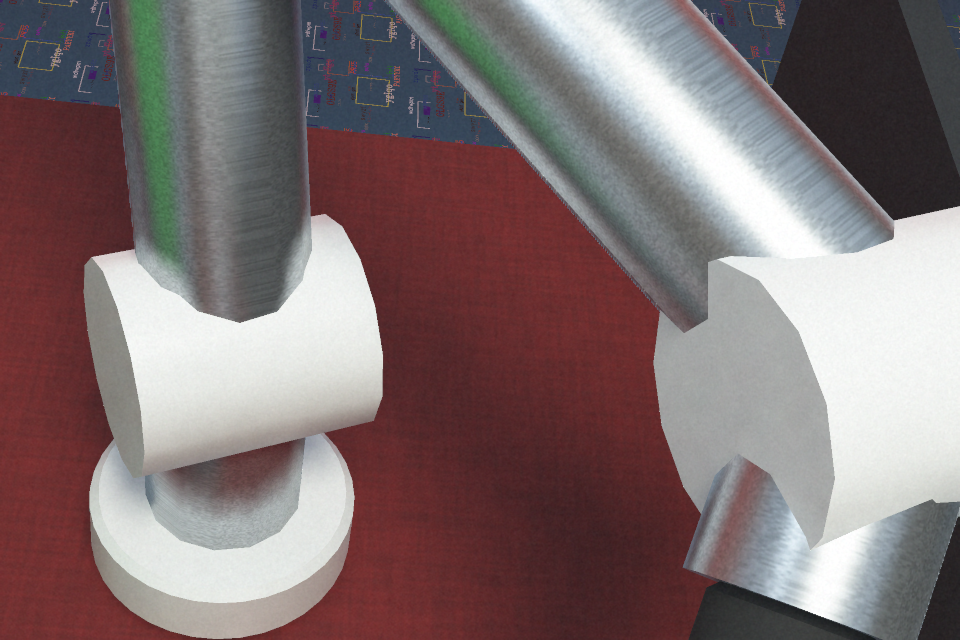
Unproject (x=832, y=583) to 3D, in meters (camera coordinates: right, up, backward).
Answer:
(0.093, -0.069, -0.417)

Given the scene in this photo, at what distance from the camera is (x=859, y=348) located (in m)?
0.407

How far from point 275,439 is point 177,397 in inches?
2.07

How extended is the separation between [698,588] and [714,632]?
0.310 metres

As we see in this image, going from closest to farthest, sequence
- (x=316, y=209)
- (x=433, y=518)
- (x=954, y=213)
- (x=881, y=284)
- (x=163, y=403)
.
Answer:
1. (x=881, y=284)
2. (x=954, y=213)
3. (x=163, y=403)
4. (x=433, y=518)
5. (x=316, y=209)

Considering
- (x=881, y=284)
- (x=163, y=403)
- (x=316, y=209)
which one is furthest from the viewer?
(x=316, y=209)

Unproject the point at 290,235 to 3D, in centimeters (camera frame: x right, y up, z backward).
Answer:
(-7.1, 3.2, -59.0)

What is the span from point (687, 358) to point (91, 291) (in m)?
0.271

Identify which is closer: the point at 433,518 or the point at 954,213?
the point at 954,213

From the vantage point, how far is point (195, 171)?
1.837ft

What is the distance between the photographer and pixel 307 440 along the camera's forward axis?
723 millimetres

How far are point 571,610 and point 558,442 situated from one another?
100 millimetres

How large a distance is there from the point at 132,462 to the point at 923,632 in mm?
325

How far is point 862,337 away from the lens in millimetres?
408

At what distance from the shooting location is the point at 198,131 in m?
0.553

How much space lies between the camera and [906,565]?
0.422 m

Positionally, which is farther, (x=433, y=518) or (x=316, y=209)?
(x=316, y=209)

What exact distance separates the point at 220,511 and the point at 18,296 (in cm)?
21.9

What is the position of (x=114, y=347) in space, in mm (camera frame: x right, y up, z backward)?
(-139, -10, -600)

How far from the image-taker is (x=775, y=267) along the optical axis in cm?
42.3

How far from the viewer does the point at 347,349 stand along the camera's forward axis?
0.607 metres

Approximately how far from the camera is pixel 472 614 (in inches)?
27.99
